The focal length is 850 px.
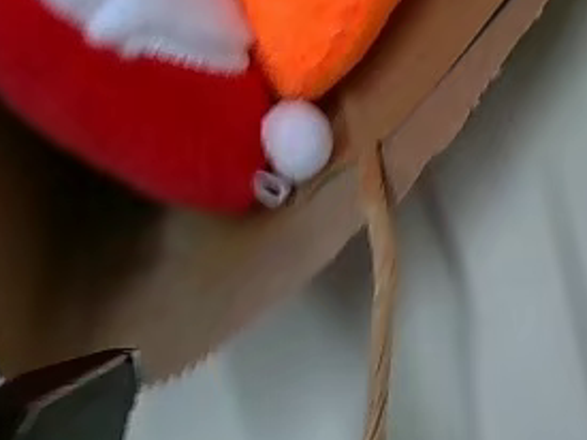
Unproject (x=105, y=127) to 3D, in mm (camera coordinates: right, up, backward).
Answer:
(-30, 15, -140)

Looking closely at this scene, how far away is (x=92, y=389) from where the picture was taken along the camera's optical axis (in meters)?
0.085

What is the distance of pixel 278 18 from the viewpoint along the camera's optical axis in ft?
0.460

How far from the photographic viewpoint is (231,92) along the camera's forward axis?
0.142m

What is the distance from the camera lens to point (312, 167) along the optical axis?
0.461 ft

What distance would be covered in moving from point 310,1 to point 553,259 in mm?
55

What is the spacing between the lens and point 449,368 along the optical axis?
135mm

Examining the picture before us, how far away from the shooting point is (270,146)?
0.141m

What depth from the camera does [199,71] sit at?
0.141 metres

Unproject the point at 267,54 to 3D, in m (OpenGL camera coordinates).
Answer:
(-0.004, 0.027, -0.142)

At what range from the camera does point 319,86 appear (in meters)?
0.140

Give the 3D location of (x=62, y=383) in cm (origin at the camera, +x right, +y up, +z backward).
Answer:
(-2.2, -1.6, -8.2)

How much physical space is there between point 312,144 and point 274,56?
16 millimetres

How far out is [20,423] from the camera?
7.1cm
